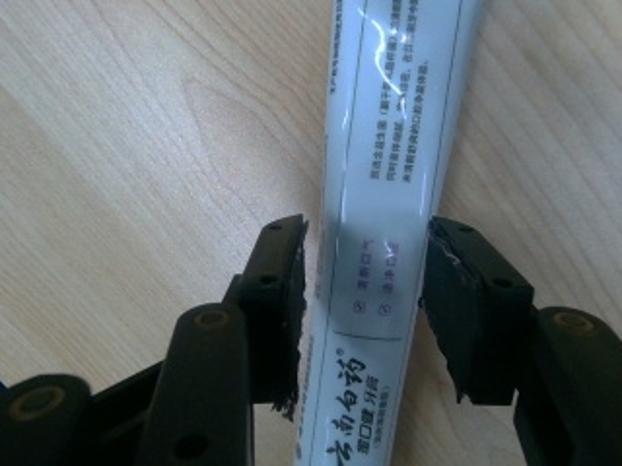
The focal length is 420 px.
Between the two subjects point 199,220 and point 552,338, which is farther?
point 199,220

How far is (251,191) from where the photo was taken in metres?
0.14

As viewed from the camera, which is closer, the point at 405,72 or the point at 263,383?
the point at 263,383

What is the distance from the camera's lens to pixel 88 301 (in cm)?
14.9

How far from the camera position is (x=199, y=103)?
5.19 inches

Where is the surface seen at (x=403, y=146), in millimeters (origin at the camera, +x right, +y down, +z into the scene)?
(24, -23, 110)

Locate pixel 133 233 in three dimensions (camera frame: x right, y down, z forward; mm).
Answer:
(-59, 0, 142)

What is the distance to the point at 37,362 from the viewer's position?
0.15 metres

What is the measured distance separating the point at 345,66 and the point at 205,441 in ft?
0.31

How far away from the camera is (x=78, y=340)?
152 millimetres

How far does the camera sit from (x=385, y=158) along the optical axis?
111 mm

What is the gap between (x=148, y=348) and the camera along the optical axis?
15.0 cm

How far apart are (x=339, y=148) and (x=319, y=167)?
0.02 metres

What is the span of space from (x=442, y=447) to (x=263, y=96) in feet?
0.43

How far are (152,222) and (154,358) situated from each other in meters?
0.05

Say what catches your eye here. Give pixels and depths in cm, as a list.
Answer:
- toothpaste box [393,166]: 11.1 cm

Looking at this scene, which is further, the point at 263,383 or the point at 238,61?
the point at 238,61

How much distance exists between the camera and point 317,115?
129 mm
